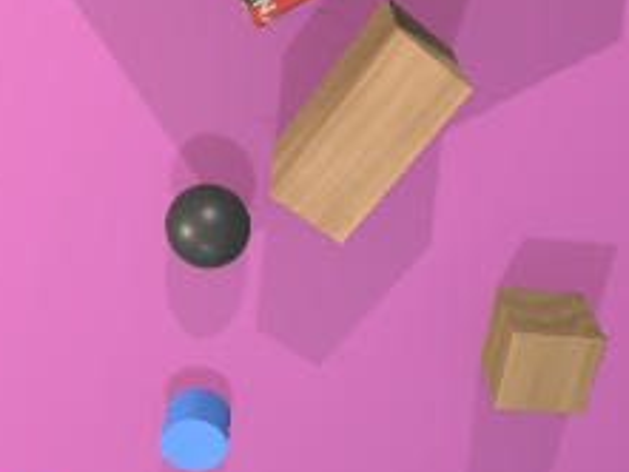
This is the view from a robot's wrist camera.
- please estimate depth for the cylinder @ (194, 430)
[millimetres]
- Maybe 359 mm.
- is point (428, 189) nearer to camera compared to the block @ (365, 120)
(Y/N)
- N.
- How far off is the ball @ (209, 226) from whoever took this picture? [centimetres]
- Close to 30.8 cm.
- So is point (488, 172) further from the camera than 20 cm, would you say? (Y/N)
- Y.
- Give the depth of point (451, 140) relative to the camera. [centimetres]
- It's 32.6 cm away.
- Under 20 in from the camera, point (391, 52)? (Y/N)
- Y.
